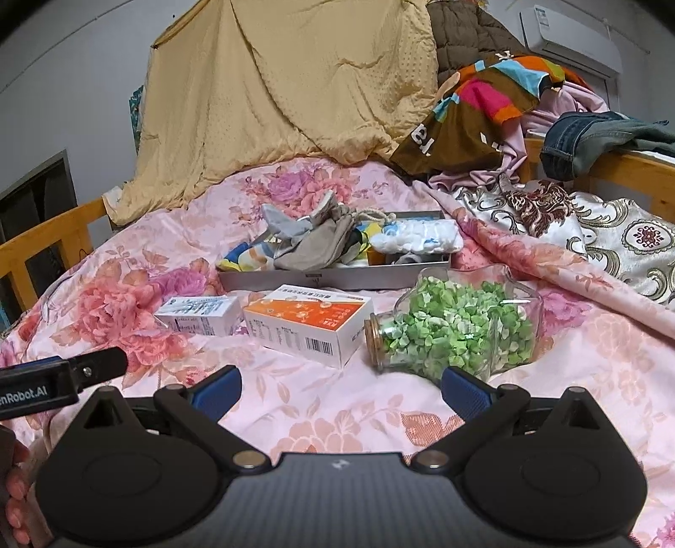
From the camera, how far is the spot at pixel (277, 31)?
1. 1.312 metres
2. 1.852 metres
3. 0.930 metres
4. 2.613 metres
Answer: 3
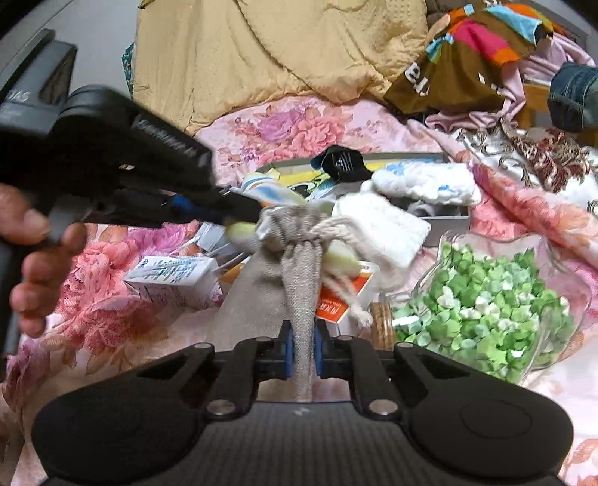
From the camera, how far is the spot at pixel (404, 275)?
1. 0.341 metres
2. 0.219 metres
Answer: 2
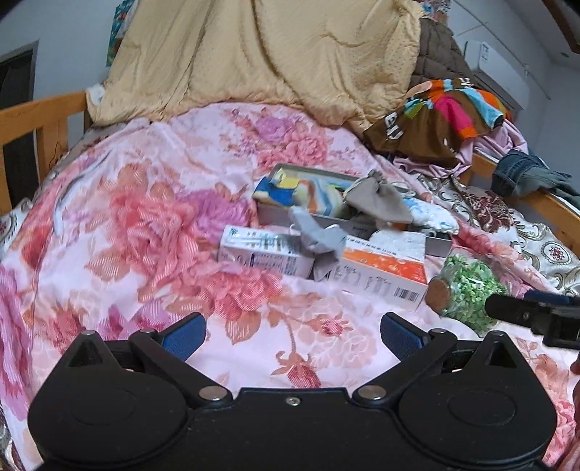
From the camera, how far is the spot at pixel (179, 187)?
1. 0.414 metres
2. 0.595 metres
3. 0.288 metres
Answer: 1
